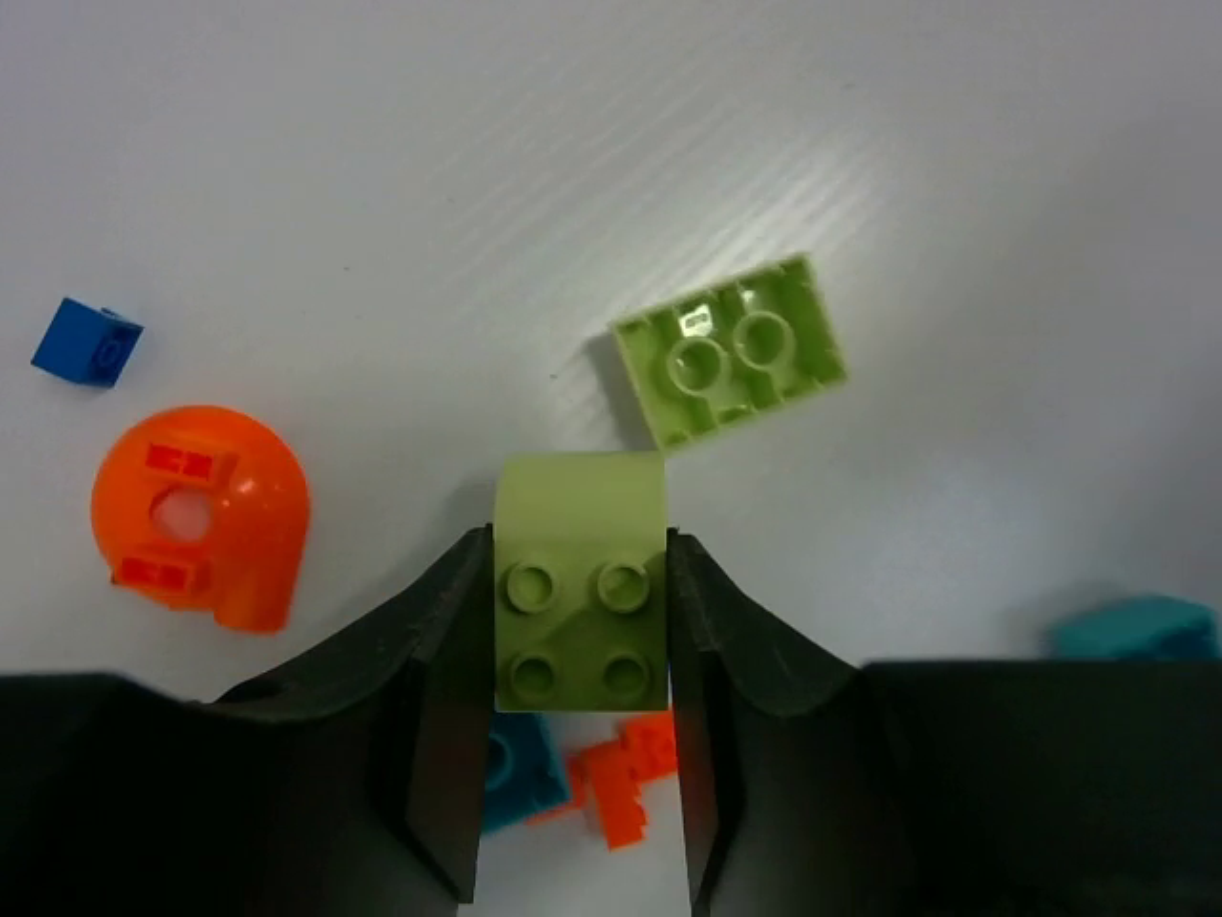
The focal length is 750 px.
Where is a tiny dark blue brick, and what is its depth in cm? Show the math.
Location: (86, 344)
Edge pixels: (69, 380), (104, 310)
Span in the image = √((104 - 69)² + (380 - 310)²) = 78 px
Physical span ≈ 1.6 cm
Depth = focal length · physical span / span in the image = 750 · 1.6 / 78 = 15.4 cm
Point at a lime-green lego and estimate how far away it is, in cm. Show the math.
Location: (579, 520)
Edge pixels: (578, 453), (581, 709)
Span in the image = √((581 - 578)² + (709 - 453)²) = 256 px
Physical span ≈ 4.7 cm
Depth = focal length · physical span / span in the image = 750 · 4.7 / 256 = 13.8 cm
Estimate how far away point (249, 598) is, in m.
0.167
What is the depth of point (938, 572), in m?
0.198
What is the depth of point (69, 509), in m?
0.167
